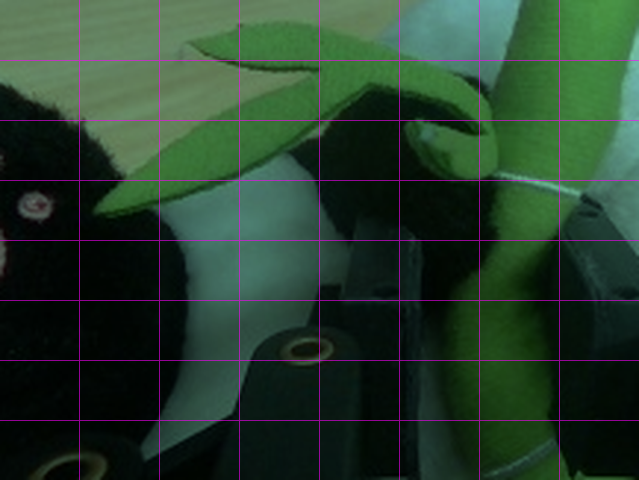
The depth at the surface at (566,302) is 8.2 cm.
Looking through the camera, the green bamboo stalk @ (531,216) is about 8.8 cm away.
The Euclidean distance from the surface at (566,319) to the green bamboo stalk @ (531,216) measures 1.6 cm.
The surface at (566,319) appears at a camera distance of 8.2 cm.
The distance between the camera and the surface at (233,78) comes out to 28.8 cm.
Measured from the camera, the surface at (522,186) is 8.8 cm away.
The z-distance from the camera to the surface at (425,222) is 9.6 cm.
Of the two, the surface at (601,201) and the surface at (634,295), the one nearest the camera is the surface at (634,295).
